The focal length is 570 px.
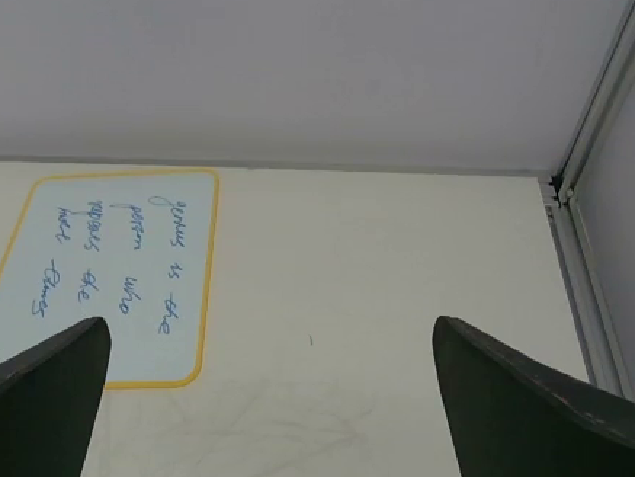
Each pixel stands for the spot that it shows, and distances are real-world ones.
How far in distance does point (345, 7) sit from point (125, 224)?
394 mm

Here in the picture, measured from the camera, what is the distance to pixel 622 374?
618 mm

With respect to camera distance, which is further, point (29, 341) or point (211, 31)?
point (211, 31)

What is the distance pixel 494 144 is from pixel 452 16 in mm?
199

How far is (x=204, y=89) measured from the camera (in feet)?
2.516

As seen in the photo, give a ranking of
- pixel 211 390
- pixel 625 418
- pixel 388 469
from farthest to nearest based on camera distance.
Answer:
pixel 211 390, pixel 388 469, pixel 625 418

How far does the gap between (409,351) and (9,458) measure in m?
0.561

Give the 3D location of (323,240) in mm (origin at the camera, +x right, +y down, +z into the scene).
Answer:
(6, 3, 735)

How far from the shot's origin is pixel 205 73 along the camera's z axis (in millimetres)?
748

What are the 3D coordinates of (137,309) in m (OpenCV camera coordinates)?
(-0.215, 0.084, 0.660)

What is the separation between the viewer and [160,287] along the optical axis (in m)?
0.682

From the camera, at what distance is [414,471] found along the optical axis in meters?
0.533

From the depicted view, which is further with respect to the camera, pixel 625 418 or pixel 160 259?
pixel 160 259

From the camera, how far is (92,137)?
32.96 inches

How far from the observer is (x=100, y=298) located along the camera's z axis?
67.2 cm

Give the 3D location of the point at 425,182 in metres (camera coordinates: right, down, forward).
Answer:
(0.149, -0.077, 0.810)

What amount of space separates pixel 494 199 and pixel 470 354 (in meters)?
0.691

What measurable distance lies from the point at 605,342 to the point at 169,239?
535 millimetres

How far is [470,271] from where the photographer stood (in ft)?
2.299

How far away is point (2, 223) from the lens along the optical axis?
766mm

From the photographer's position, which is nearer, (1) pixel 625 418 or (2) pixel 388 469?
(1) pixel 625 418

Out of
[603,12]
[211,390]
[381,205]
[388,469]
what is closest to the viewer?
[388,469]

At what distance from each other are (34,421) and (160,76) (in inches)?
28.37
